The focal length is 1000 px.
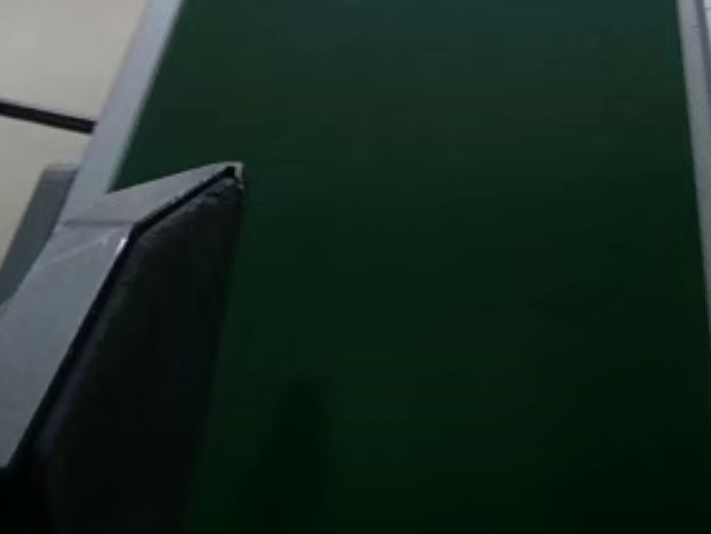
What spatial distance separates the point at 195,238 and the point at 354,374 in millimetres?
32

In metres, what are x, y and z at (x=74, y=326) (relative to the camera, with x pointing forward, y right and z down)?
(0.071, -0.019, 0.004)

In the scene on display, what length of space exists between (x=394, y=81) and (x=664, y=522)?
7.2 centimetres

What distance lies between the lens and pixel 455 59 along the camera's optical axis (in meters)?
0.144

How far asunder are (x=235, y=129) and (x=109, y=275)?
7.0 cm

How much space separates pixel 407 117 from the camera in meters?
0.140

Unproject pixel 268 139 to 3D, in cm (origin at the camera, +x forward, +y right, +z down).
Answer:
(14.1, -1.2, -1.8)

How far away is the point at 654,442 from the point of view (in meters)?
0.108

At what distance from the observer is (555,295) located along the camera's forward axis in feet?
0.395

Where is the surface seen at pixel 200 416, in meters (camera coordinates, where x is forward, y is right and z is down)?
(0.092, -0.013, 0.013)

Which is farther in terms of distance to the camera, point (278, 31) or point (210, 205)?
point (278, 31)

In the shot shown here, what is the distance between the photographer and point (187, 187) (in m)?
0.094

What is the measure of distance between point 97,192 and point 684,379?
0.080 meters

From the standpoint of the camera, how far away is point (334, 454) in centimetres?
11.0

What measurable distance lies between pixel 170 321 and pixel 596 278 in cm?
5.7

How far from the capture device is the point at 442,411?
0.371 feet

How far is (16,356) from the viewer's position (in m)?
0.070

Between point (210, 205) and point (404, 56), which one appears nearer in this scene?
point (210, 205)

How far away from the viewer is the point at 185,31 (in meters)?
0.157
